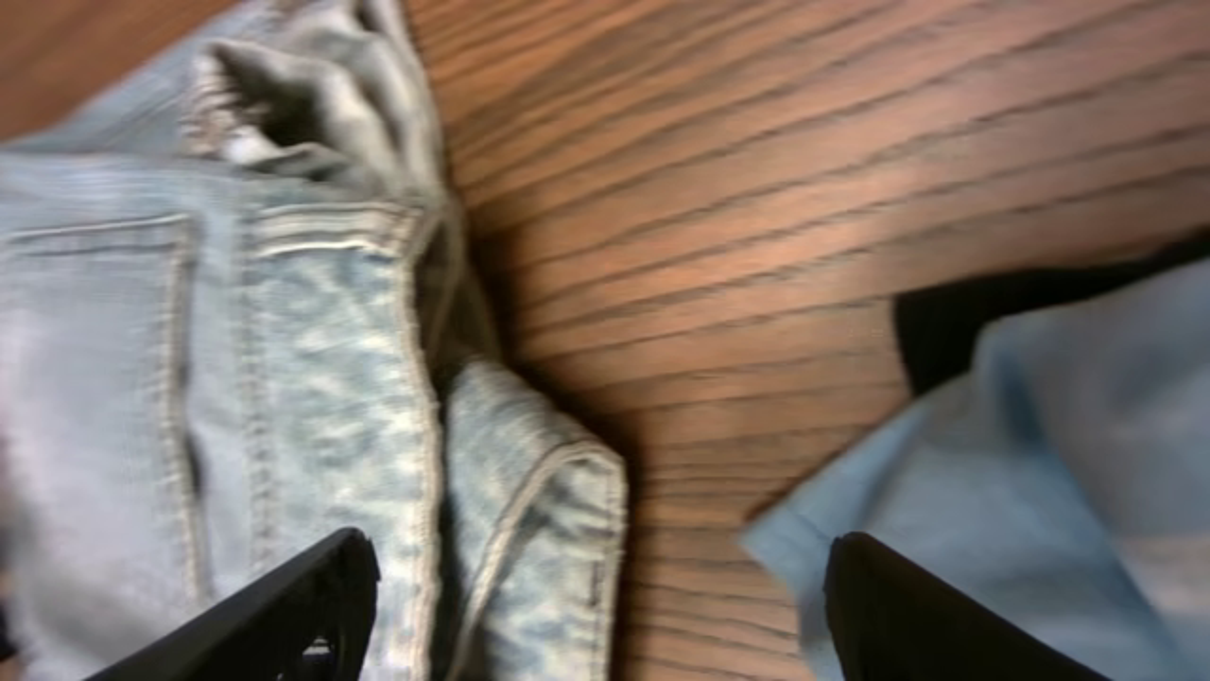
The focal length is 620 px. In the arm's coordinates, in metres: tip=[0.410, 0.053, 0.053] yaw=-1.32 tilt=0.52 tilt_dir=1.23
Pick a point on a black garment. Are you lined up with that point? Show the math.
Black garment: pixel (942, 313)
Going straight down, the gripper lands at: (712, 444)
Error right in the picture ≈ 0.048 m
Error up in the picture ≈ 0.035 m
Picture right, in the arm's axes = (cos(yaw), sin(yaw)) = (cos(-1.32), sin(-1.32)) = (0.248, -0.969)
Picture up, in the arm's axes = (-sin(yaw), cos(yaw)) = (0.969, 0.248)
Move = error right · picture right + error up · picture up = 0.048 · (0.248, -0.969) + 0.035 · (0.969, 0.248) = (0.046, -0.038) m
Target = tip + move = (0.410, 0.053) + (0.046, -0.038) = (0.456, 0.015) m
Distance to move = √(0.046² + (-0.038)²) = 0.060 m
Lined up (within 0.02 m)? 0.060 ≥ 0.02, so no
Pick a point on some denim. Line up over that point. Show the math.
Denim: pixel (337, 352)
Going straight down, the gripper lands at: (712, 444)
Error right in the picture ≈ -0.088 m
Error up in the picture ≈ 0.022 m
Picture right, in the arm's axes = (cos(yaw), sin(yaw)) = (cos(-1.32), sin(-1.32)) = (0.248, -0.969)
Picture up, in the arm's axes = (-sin(yaw), cos(yaw)) = (0.969, 0.248)
Move = error right · picture right + error up · picture up = -0.088 · (0.248, -0.969) + 0.022 · (0.969, 0.248) = (-0.001, 0.091) m
Target = tip + move = (0.410, 0.053) + (-0.001, 0.091) = (0.409, 0.144) m
Distance to move = √((-0.001)² + 0.091²) = 0.091 m
Lined up already (within 0.02 m)? 0.091 ≥ 0.02, so no
